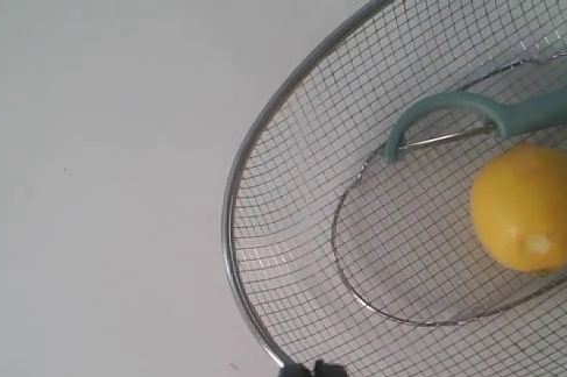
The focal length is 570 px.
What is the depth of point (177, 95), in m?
0.38
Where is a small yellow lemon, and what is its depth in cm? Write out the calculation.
Position in the image: (532, 198)
Edge pixels: (532, 146), (532, 271)
Apparent span = 271 - 146 = 125 px
True span ≈ 6.1 cm
Distance from the camera = focal length · true span / apparent span = 570 · 6.1 / 125 = 27.8 cm
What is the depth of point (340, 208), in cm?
34.2
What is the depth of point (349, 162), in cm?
34.2
